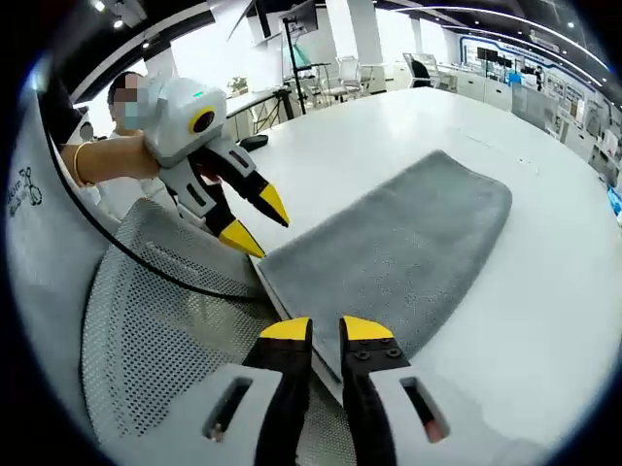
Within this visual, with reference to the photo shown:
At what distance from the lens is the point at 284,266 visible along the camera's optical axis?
0.729 ft

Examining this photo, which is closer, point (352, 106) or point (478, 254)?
point (478, 254)

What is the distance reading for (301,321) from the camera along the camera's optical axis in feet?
0.34

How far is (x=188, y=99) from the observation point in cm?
10.7

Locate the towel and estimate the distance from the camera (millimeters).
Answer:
(399, 252), 210 millimeters

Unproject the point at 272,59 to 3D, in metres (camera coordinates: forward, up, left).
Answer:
(0.586, 0.654, 0.190)

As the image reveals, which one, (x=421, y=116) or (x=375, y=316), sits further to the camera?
(x=421, y=116)

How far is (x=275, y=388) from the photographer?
0.05 metres

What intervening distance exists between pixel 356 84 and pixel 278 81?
2681mm

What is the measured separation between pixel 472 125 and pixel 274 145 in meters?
0.60

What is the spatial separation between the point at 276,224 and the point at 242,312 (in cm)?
14.3

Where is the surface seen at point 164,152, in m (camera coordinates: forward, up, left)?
(0.124, 0.061, 0.128)

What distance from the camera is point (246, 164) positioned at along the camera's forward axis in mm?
201

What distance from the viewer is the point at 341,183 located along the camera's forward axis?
13.38 inches

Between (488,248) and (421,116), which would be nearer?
(488,248)

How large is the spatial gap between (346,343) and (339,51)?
16.621ft

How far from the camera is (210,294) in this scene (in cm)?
18.6

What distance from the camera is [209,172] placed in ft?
0.67
